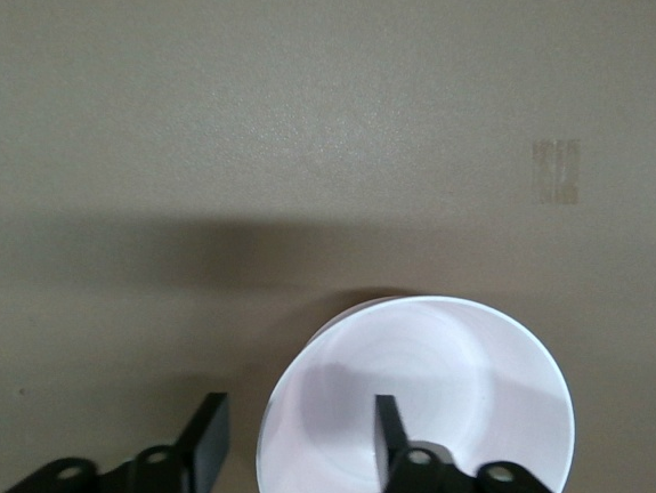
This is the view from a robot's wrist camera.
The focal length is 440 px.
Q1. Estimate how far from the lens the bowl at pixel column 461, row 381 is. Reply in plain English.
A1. From the lens, the bowl at pixel column 461, row 381 is about 20.6 centimeters away.

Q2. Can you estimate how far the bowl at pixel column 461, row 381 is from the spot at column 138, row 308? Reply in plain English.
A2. The 3D distance between the spot at column 138, row 308 and the bowl at pixel column 461, row 381 comes to 15.0 centimeters.

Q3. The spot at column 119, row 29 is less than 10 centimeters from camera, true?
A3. no

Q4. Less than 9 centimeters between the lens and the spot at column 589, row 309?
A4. no

